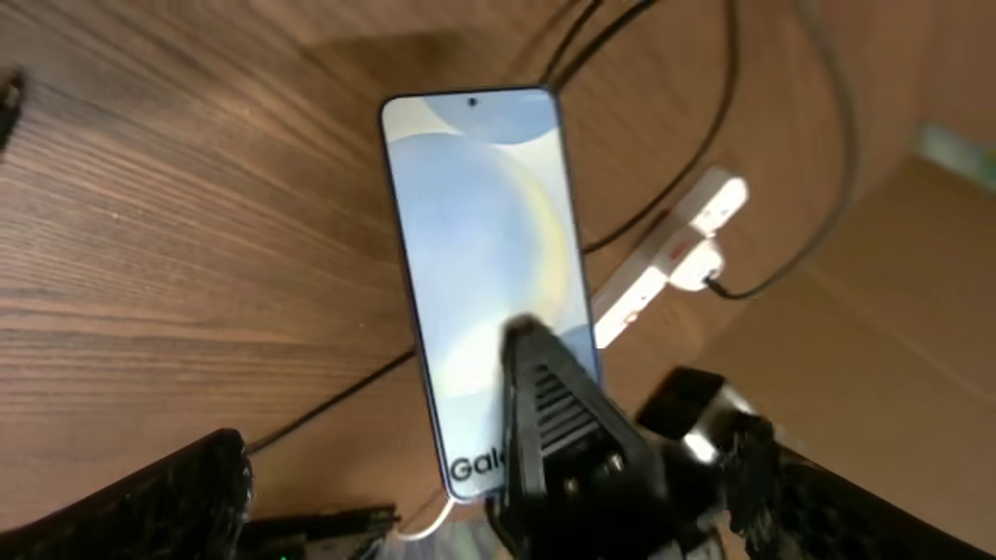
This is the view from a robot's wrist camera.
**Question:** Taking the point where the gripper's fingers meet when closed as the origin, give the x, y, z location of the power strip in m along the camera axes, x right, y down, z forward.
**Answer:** (0.152, -0.054, 0.337)

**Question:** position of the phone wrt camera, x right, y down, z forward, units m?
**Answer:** (-0.010, -0.053, 0.193)

